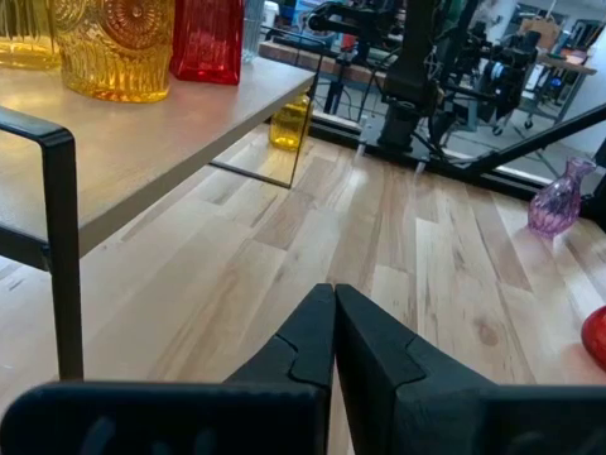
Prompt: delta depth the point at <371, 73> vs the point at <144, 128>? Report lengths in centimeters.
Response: About 157 centimeters further away.

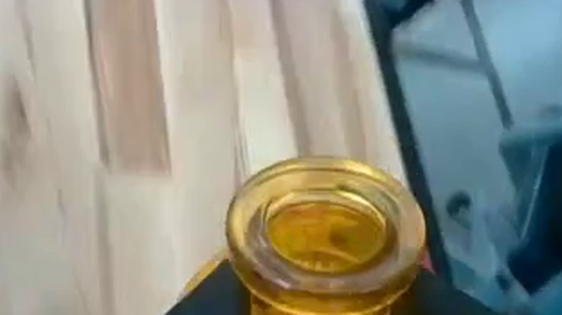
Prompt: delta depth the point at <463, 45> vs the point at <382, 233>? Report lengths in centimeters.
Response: About 221 centimeters further away.

